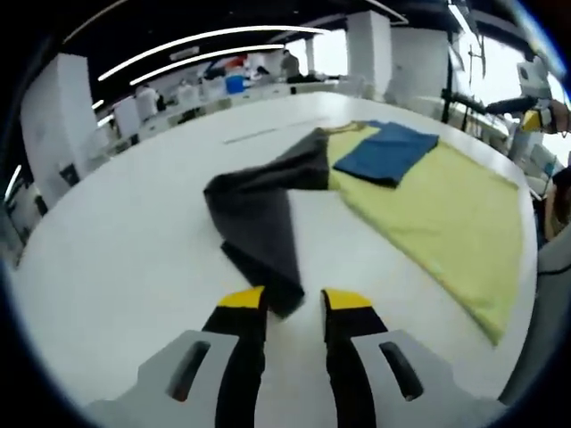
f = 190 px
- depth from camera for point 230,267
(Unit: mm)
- ~155 mm.
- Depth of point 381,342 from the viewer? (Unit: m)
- ~0.055 m.
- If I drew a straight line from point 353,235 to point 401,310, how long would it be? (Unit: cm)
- ~8.1 cm.
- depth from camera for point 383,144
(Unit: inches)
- ~12.0 in.
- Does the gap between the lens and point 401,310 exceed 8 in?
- No.
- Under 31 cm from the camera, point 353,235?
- Yes.
